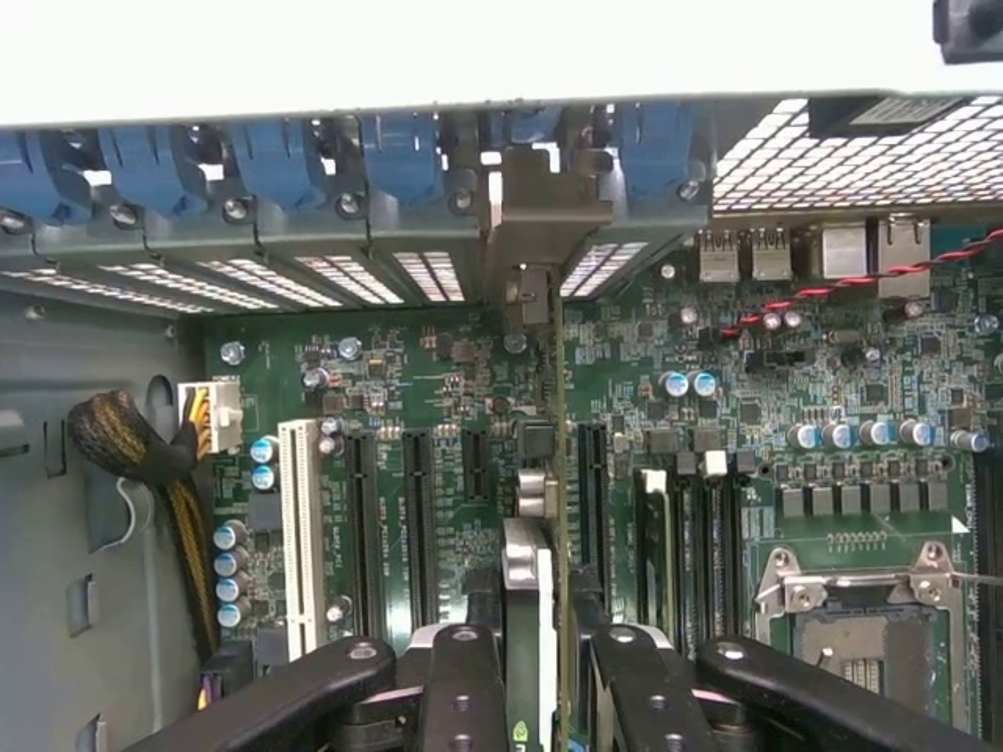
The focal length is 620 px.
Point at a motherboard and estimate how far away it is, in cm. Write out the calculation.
Position in the image: (771, 478)
Edge pixels: (242, 446), (979, 498)
Span in pixels = sqrt((979 - 242)**2 + (498 - 446)**2) = 739 px
Actual span ~ 26.6 cm
Depth = focal length * actual span / span in pixels = 620 * 26.6 / 739 = 22.3 cm
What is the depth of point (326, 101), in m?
0.070
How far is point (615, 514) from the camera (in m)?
0.220
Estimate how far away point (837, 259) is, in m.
0.193
